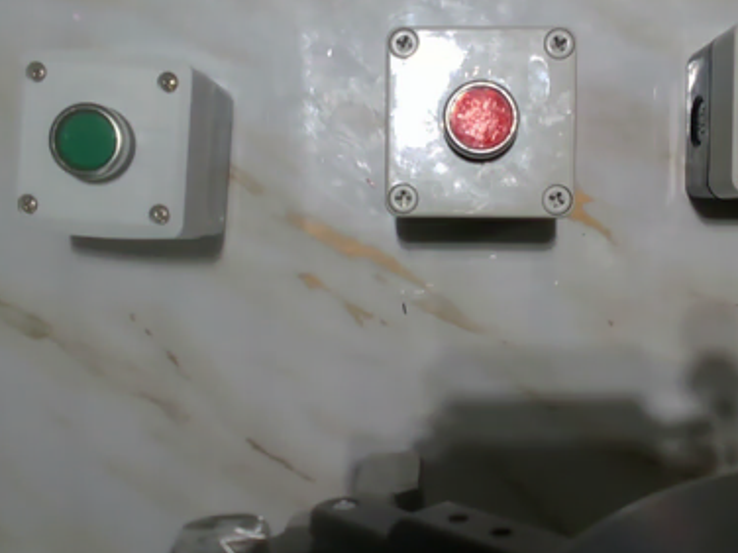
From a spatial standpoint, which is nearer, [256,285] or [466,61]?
[466,61]

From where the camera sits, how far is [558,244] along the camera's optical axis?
0.421 meters

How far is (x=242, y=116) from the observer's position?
42.9 cm

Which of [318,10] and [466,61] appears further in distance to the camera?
[318,10]

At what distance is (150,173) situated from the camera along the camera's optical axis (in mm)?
360

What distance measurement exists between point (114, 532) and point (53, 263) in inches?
5.22

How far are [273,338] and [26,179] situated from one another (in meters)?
0.132

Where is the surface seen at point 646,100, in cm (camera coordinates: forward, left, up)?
(41.5, -13.2, 8.4)

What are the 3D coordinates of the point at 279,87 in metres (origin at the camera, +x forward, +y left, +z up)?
(0.427, 0.043, 0.091)

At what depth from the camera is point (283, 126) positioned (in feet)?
1.404

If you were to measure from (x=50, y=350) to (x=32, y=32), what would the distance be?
0.152m

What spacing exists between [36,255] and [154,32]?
0.121 metres

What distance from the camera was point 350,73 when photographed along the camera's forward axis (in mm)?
424

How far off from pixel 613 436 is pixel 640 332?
52 mm

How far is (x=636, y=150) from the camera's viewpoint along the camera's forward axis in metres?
0.416

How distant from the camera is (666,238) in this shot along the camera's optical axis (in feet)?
1.370

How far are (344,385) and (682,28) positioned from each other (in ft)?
0.771

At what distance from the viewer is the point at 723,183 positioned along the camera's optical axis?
14.22 inches

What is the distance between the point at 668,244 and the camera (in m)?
0.418

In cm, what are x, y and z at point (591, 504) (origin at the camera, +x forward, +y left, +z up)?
(42.6, -10.7, -11.0)
